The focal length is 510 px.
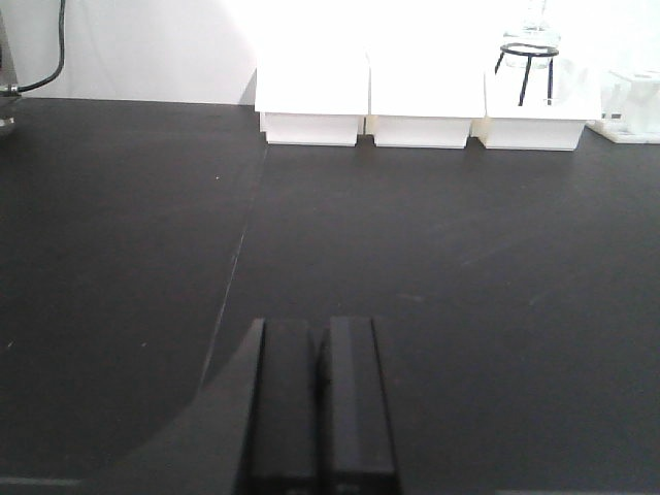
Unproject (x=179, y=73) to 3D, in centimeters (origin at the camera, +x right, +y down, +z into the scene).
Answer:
(-23.6, -26.1, 88.7)

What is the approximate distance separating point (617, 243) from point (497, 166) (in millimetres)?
204

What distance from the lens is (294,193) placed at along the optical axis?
0.58 meters

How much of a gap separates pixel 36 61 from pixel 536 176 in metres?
0.81

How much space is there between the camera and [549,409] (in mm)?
315

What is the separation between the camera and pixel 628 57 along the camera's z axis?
86.7 centimetres

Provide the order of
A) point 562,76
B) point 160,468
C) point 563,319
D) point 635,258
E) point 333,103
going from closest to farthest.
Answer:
point 160,468 → point 563,319 → point 635,258 → point 333,103 → point 562,76

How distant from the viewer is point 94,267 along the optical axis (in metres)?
0.44

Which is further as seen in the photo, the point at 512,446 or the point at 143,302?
the point at 143,302

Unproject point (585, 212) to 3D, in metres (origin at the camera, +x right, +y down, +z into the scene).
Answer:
(0.292, -0.012, 0.558)

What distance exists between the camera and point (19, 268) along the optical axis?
1.427ft

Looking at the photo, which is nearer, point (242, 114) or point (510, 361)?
point (510, 361)

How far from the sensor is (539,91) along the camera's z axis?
30.11 inches

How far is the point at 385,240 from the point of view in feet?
1.62

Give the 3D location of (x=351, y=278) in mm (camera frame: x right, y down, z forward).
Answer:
(30, 47, 435)

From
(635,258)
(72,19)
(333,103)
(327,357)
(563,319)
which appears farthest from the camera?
(72,19)

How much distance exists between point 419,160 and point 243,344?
0.61m

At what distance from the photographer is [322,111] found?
2.265ft

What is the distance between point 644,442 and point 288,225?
13.23 inches

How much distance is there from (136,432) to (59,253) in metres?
0.23

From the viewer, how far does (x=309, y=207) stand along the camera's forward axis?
21.78 inches

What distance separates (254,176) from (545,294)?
13.90 inches

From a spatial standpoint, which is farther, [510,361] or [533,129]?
[533,129]
